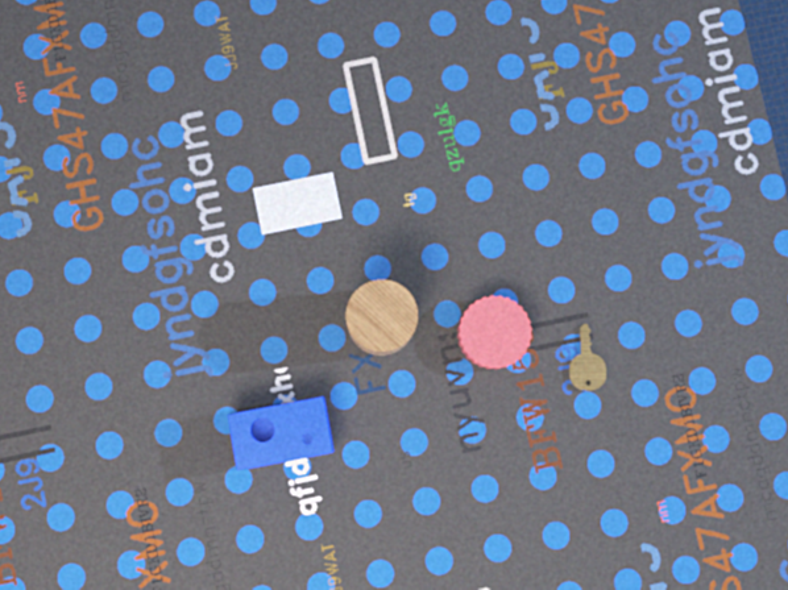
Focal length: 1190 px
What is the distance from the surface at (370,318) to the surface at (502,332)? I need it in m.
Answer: 0.100 metres
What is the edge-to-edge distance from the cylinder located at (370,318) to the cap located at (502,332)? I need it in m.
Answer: 0.031 metres
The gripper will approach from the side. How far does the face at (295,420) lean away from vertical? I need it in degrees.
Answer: 90°
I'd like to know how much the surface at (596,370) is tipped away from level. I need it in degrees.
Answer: 0°
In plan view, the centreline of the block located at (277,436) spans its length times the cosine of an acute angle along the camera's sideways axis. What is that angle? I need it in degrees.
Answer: 11°
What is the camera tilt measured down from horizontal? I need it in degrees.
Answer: 84°
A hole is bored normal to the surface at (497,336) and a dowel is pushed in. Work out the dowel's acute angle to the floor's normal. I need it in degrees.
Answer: 0°
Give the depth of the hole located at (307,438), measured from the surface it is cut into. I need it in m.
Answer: 0.003 metres
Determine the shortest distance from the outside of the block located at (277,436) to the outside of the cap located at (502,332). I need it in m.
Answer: 0.103 metres
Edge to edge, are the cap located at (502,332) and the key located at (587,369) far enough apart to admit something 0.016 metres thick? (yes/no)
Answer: Yes
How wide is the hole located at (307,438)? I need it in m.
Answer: 0.007 metres
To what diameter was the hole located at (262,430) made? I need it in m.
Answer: 0.017 metres
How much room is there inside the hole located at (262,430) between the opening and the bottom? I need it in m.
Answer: 0.011 metres
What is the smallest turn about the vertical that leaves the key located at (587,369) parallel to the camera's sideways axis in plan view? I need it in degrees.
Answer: 89°
